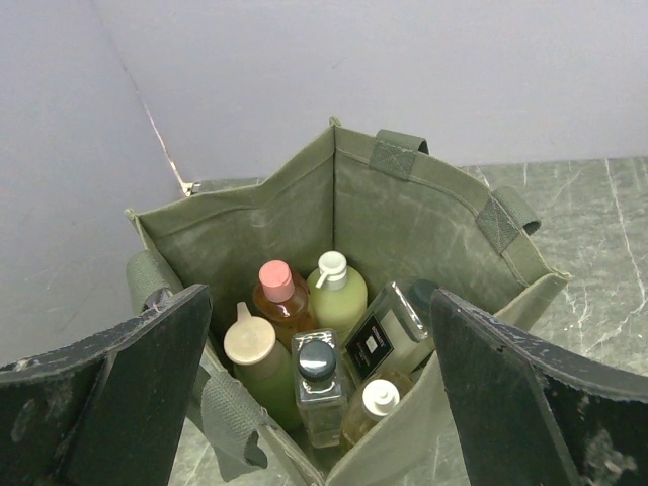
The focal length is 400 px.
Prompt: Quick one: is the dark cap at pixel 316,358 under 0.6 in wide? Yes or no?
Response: No.

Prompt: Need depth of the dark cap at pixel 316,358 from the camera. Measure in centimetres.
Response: Roughly 34.9 cm.

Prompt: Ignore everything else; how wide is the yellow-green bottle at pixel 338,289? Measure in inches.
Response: Roughly 3.0 in.

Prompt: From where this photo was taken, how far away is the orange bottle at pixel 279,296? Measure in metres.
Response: Roughly 0.388 m.

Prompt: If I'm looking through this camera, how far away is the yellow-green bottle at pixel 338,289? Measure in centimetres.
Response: Roughly 44.6 cm.

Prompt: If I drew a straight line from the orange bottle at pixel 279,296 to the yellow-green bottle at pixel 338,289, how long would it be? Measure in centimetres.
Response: Roughly 8.3 cm.

